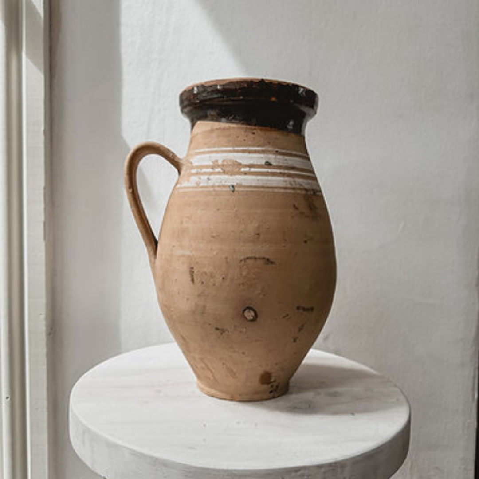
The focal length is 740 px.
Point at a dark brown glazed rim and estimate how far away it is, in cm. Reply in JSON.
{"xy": [250, 103], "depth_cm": 66.6}
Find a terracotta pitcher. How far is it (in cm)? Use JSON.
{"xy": [242, 237], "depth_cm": 64.5}
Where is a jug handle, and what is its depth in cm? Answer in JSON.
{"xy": [134, 189], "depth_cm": 73.7}
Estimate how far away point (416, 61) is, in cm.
91.5
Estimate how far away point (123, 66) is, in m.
0.936
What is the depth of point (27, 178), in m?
0.915
